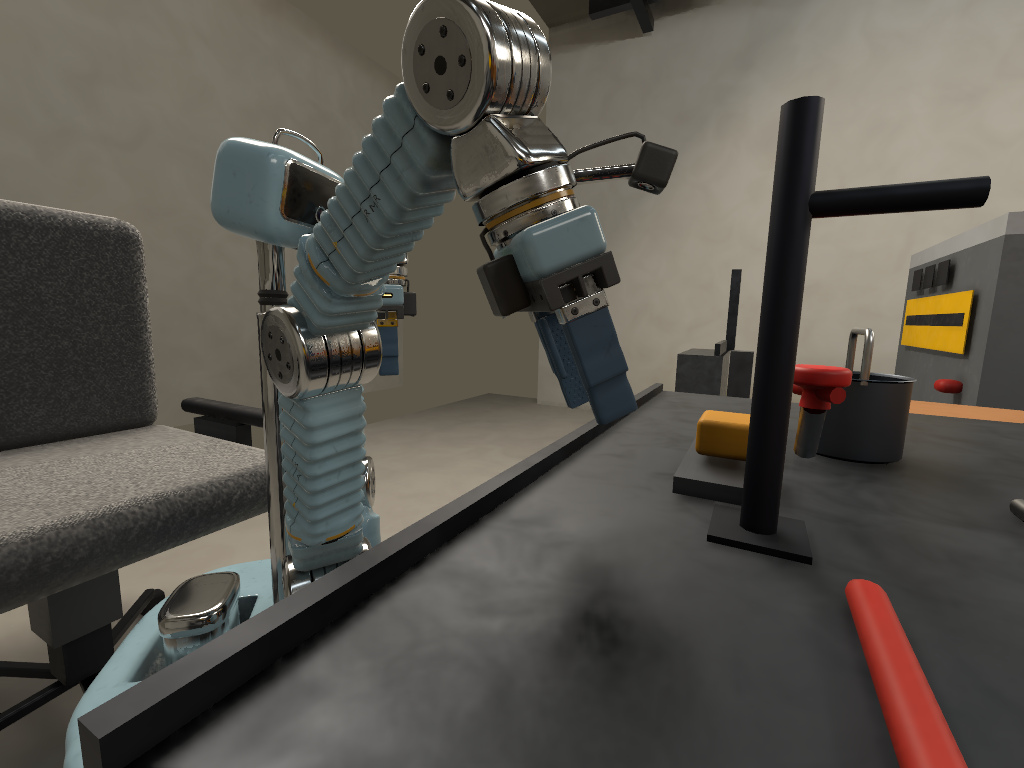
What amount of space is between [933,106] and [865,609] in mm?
5246

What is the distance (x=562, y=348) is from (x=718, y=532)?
16.8 cm

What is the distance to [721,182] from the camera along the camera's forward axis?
4.433m

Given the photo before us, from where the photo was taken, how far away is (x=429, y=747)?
6.23 inches

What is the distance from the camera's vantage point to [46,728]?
115.5 centimetres

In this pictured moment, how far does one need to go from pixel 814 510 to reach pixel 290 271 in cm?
553.0

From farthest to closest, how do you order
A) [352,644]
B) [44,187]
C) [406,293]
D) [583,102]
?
[583,102] → [44,187] → [406,293] → [352,644]

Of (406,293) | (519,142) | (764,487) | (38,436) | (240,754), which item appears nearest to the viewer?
(240,754)

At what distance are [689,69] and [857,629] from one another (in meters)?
5.504

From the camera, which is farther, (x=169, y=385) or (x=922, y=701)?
(x=169, y=385)

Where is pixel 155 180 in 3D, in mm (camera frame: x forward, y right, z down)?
(3858, -2986, -1704)

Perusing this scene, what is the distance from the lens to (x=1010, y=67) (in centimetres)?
345.1

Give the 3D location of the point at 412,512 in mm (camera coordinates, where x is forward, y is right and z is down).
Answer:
(2465, -532, 688)

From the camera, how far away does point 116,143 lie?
3.609 meters

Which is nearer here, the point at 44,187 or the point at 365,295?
the point at 365,295

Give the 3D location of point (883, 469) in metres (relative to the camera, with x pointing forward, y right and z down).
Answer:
(0.475, 0.383, 0.088)

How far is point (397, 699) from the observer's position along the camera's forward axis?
0.178 metres

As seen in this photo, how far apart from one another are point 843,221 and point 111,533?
5127 mm

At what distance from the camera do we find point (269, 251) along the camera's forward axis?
70.9 centimetres

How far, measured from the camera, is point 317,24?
505.6 cm

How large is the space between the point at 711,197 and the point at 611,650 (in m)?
5.068

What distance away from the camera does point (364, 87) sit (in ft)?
18.698

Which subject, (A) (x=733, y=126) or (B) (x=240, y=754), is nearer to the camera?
(B) (x=240, y=754)
